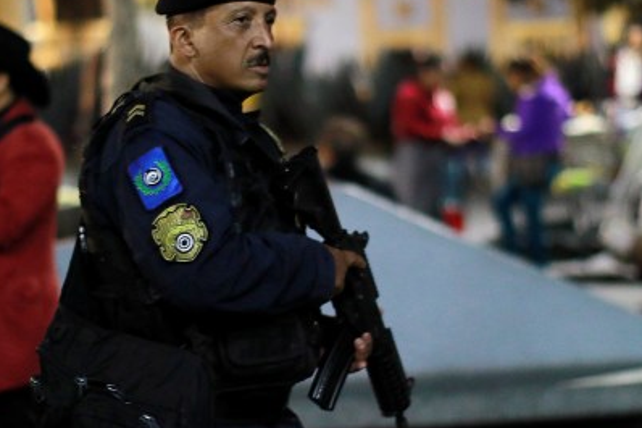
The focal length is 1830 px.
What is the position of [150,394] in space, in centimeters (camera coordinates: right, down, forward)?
(-33, 35, 357)

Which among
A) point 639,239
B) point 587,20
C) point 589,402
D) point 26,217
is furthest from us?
point 587,20

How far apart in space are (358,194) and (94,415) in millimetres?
4308

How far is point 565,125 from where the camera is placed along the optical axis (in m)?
15.9

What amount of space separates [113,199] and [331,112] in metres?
26.4

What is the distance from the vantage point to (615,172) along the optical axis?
54.9 ft

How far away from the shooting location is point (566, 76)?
30473 mm

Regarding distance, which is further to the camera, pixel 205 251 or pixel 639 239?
pixel 639 239

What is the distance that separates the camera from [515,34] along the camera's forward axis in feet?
159

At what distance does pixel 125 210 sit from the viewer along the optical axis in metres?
3.62

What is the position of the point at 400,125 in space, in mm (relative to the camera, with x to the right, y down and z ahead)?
(676, -751, 15560)

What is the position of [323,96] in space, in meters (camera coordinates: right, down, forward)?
(0.04, -1.94, 30.38)

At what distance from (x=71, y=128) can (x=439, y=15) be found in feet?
84.5

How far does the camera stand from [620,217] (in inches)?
647

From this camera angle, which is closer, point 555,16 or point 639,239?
point 639,239

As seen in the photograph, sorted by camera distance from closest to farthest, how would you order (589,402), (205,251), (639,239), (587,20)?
(205,251) < (589,402) < (639,239) < (587,20)

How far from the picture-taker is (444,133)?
1564cm

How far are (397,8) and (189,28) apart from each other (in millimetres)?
45322

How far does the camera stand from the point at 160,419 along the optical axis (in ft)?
11.7

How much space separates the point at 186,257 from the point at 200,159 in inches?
8.8

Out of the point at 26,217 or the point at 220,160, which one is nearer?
the point at 220,160

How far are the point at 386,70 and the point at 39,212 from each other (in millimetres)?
25341

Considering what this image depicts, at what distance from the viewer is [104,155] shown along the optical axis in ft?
12.3
